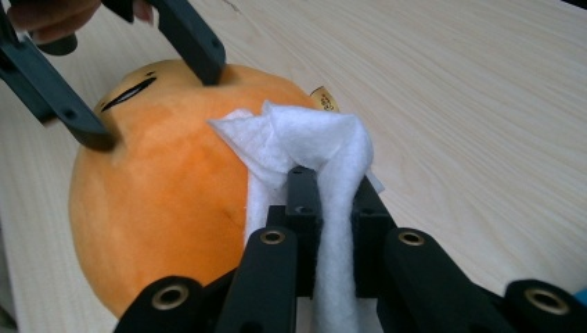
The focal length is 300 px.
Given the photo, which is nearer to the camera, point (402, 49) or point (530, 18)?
point (402, 49)

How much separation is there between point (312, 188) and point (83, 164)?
95mm

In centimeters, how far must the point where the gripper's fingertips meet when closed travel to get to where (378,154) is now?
12.8

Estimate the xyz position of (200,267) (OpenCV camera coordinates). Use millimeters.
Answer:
(-28, 30, 89)

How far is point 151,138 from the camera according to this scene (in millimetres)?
115

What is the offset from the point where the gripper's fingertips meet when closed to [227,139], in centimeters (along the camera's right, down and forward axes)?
(-3.0, -1.5, -1.5)

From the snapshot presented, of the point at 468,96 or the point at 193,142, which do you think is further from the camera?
the point at 468,96

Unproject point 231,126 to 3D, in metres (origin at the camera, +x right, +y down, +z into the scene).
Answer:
(-0.020, -0.013, 0.098)

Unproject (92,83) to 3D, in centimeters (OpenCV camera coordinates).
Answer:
(-18.8, -7.7, 27.9)

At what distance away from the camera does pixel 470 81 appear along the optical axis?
27.9 cm

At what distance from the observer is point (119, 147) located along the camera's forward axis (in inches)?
4.50

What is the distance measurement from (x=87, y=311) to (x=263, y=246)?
156 mm

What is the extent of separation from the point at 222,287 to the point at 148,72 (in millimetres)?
121

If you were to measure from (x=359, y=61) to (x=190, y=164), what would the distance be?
0.802ft

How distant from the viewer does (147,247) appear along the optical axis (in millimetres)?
93

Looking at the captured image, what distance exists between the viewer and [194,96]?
12.5cm

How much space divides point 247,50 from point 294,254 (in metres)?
0.286

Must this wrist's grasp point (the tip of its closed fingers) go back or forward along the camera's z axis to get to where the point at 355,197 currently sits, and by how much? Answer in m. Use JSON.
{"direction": "back", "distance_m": 0.026}

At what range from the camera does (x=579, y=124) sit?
0.245m

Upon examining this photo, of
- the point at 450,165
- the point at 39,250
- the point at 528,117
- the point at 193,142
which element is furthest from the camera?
the point at 528,117

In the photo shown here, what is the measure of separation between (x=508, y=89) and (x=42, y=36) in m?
0.350

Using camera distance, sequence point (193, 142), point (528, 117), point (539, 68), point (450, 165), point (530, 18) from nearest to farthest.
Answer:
point (193, 142) < point (450, 165) < point (528, 117) < point (539, 68) < point (530, 18)

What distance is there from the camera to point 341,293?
2.85 inches

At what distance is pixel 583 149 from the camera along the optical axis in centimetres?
22.9

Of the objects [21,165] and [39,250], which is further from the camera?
[21,165]

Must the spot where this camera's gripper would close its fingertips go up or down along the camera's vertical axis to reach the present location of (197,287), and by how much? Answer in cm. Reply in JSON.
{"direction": "down", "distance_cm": 1.6}

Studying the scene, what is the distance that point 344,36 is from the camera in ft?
1.065
